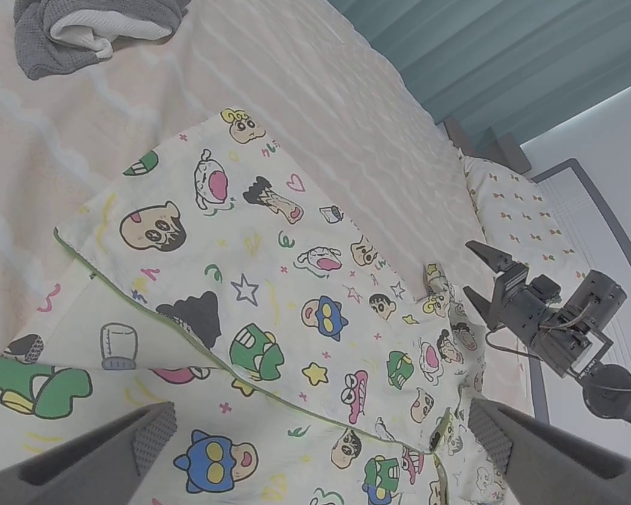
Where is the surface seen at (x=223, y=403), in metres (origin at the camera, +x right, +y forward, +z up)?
(-0.060, 0.188, -0.099)

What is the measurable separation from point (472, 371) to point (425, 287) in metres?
0.156

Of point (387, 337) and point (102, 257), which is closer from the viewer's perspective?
point (102, 257)

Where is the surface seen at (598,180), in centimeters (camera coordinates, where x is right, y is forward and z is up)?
(116.5, 98.3, 30.0)

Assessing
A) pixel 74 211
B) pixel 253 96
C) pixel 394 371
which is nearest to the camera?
pixel 74 211

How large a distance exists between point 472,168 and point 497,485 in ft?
3.515

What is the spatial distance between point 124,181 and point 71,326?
0.345 ft

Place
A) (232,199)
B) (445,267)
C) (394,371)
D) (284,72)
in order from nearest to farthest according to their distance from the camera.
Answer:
(232,199)
(394,371)
(284,72)
(445,267)

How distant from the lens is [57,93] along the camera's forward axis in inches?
7.38

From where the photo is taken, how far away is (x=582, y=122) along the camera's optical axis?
1179mm

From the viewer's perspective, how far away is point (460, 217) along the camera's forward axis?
2.653 ft

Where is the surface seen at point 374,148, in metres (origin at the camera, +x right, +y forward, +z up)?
(0.110, 0.564, 0.196)

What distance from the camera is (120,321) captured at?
164mm

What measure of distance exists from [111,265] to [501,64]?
1.696 meters

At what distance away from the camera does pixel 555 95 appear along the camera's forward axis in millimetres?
1233

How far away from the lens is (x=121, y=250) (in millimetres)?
180

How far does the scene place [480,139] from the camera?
1.544 meters

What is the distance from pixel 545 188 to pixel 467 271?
0.880 meters

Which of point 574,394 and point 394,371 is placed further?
point 574,394

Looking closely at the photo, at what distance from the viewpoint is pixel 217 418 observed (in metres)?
0.182

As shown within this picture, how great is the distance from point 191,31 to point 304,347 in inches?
14.98

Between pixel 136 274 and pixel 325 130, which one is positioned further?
pixel 325 130

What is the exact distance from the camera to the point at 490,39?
1121 mm
